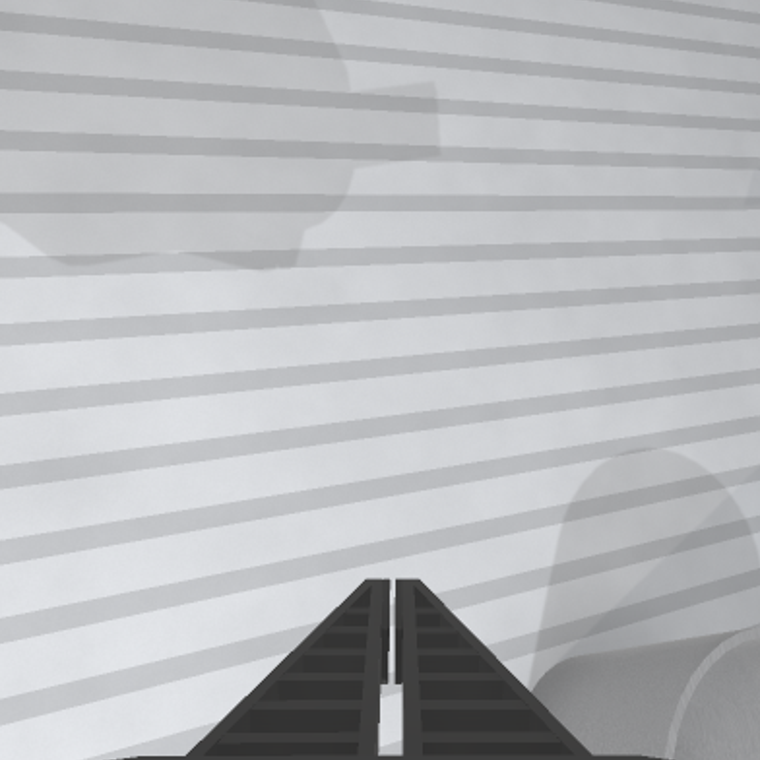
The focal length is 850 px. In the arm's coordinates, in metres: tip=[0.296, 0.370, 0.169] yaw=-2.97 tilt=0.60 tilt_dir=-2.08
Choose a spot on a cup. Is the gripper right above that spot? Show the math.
Cup: at (735, 720)
Spot straight below the gripper: (218, 601)
Offset right in the picture ≈ 0.182 m
Offset up in the picture ≈ -0.042 m
Picture right, in the arm's axes = (cos(yaw), sin(yaw)) = (cos(-2.97), sin(-2.97)) = (-0.985, -0.171)
Picture up, in the arm's axes = (-sin(yaw), cos(yaw)) = (0.171, -0.985)
Move = offset right × picture right + offset up × picture up = 0.182 × (-0.985, -0.171) + (-0.042) × (0.171, -0.985) = (-0.186, 0.010) m
Goal = tip + move = (0.296, 0.370) + (-0.186, 0.010) = (0.110, 0.380) m
Distance to move = √((-0.186)² + 0.010²) = 0.186 m
Lined up (within 0.02 m)? 0.186 ≥ 0.02, so no
